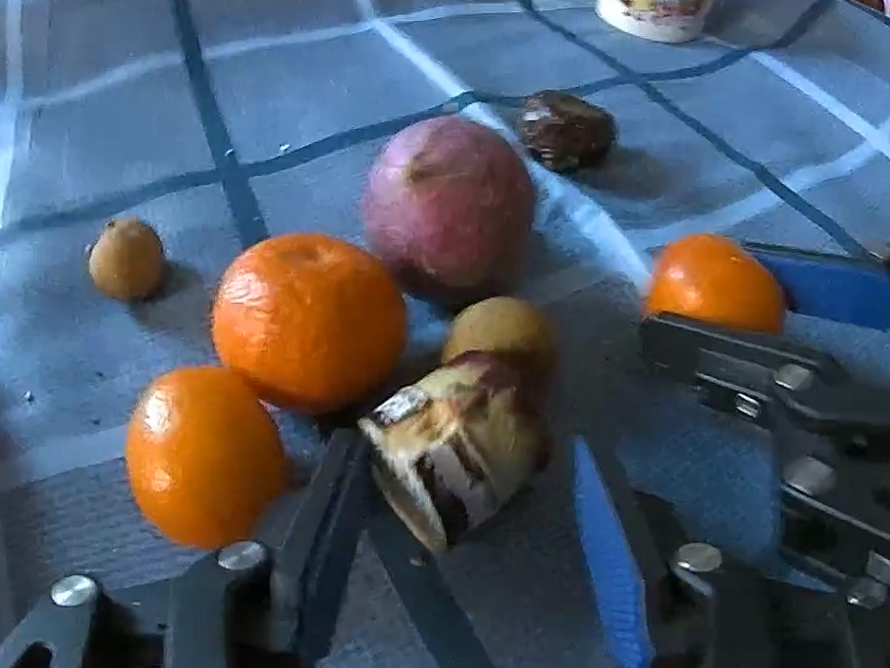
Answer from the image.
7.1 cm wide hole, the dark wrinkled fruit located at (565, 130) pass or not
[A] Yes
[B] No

[A]

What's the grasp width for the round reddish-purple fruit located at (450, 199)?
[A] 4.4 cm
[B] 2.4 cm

[A]

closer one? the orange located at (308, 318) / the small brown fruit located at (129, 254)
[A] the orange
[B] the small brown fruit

[A]

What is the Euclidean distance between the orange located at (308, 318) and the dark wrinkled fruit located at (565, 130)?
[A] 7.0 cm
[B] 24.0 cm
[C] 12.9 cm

[C]

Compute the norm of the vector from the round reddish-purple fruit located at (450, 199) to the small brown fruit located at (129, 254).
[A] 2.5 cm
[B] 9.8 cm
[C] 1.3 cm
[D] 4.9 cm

[B]

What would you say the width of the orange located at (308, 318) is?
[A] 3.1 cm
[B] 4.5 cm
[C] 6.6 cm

[B]

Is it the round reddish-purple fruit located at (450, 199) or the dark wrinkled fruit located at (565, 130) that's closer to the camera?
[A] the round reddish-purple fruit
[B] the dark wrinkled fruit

[A]

